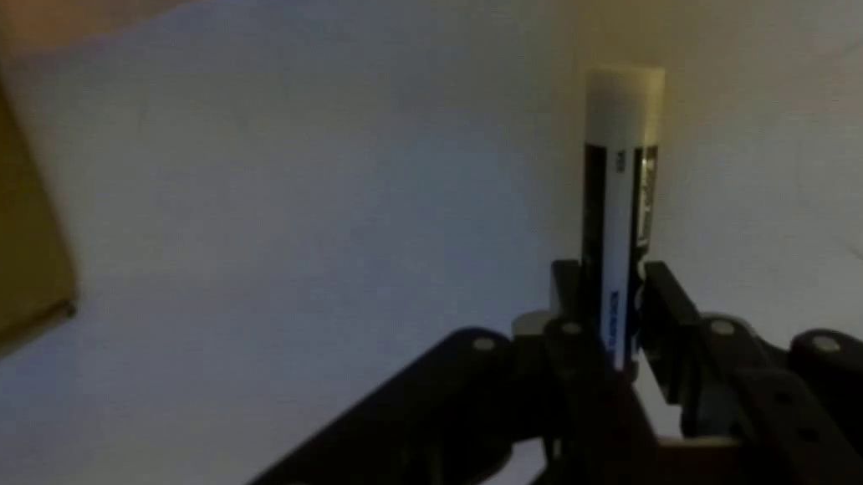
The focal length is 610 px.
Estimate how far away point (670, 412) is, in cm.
19.6
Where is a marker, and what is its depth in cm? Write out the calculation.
Pixel: (625, 89)
Opposite edges: (583, 215), (650, 219)
Apparent span = √((650 − 583)² + (219 − 215)²) = 67 px
True span ≈ 1.6 cm
Distance = focal length × true span / apparent span = 610 × 1.6 / 67 = 14.6 cm
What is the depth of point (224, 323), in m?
0.210
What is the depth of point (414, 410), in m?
0.100
